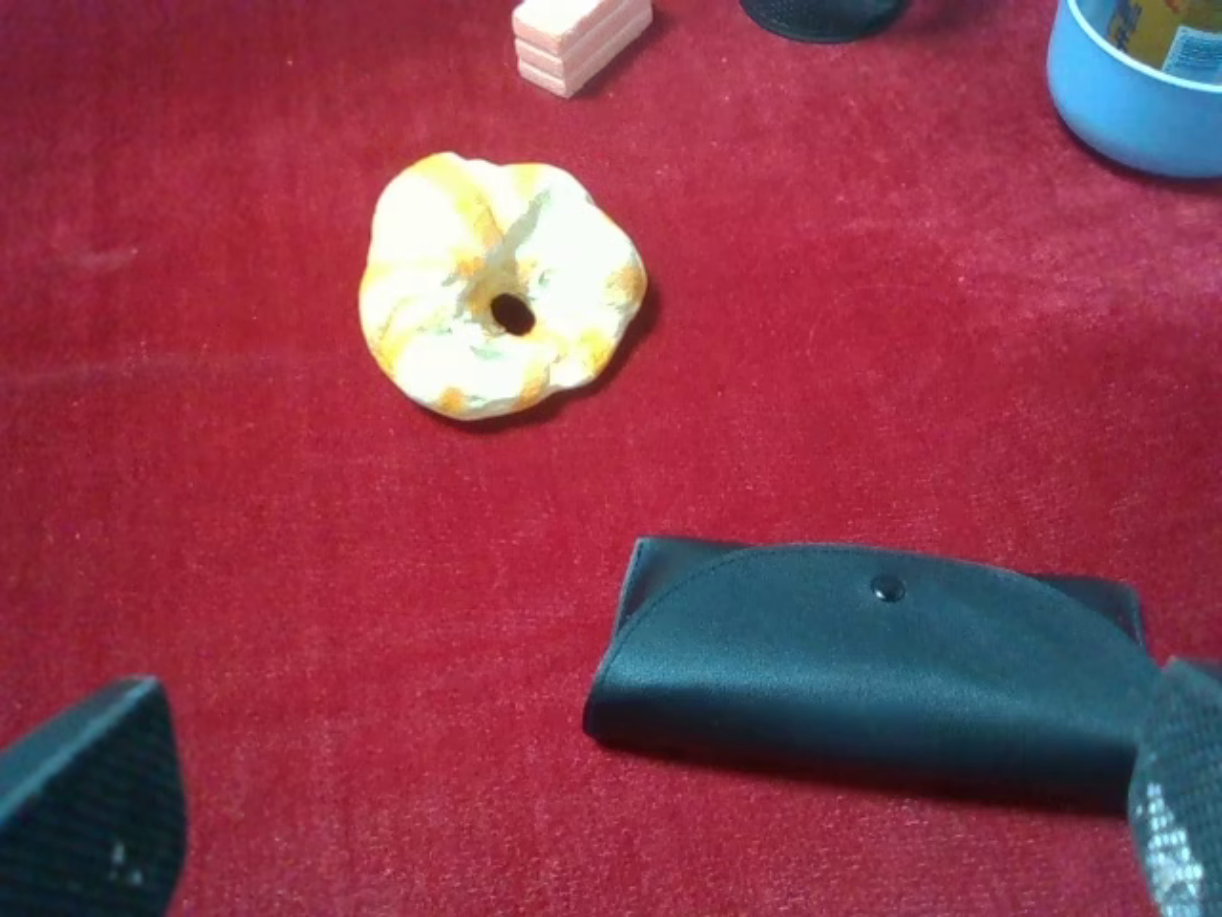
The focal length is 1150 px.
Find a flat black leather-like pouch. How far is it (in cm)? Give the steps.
Pixel: (869, 660)
Edge pixels: (859, 778), (887, 551)
Span in the image = √((887 - 859)² + (778 - 551)²) = 229 px
Physical span ≈ 6.8 cm
Depth = focal length × physical span / span in the image = 1150 × 6.8 / 229 = 34.1 cm
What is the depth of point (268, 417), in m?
0.43
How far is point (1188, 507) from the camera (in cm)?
39.5
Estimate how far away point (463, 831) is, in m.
0.35
